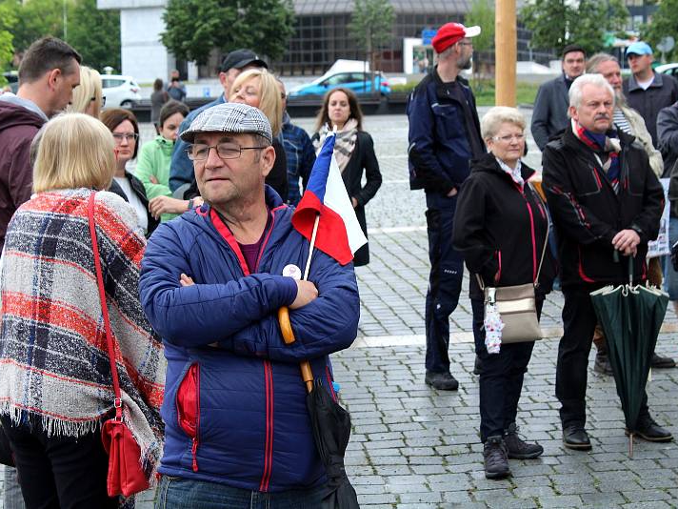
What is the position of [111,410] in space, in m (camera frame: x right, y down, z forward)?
(-0.79, 0.54, 3.83)

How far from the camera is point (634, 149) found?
6190mm

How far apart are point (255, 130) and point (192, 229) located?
0.36m

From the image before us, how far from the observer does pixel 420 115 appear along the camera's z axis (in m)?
7.37

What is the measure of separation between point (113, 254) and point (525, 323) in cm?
265

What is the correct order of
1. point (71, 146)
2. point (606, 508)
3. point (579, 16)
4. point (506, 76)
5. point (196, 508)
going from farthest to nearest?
1. point (579, 16)
2. point (506, 76)
3. point (606, 508)
4. point (71, 146)
5. point (196, 508)

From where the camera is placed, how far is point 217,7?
61.3 meters

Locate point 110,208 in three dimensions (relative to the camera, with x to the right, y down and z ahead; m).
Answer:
(-0.79, -0.16, 3.83)

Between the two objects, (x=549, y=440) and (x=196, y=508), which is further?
(x=549, y=440)

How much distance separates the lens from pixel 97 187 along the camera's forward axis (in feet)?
12.9

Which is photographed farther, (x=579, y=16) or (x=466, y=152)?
(x=579, y=16)

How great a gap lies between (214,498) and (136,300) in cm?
97

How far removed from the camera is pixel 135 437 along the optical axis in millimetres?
3779

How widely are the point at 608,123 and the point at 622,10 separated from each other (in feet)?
154

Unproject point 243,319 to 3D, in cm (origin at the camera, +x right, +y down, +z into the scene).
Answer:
(-27, 19, 312)

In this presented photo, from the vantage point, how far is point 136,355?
12.9 feet

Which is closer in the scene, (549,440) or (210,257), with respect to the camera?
(210,257)

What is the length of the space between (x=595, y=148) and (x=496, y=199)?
73 cm

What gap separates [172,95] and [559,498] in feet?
109

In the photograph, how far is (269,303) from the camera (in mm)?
3162

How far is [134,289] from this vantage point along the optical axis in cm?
389

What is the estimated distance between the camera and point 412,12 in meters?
77.6

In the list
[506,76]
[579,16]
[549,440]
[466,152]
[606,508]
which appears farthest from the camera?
[579,16]
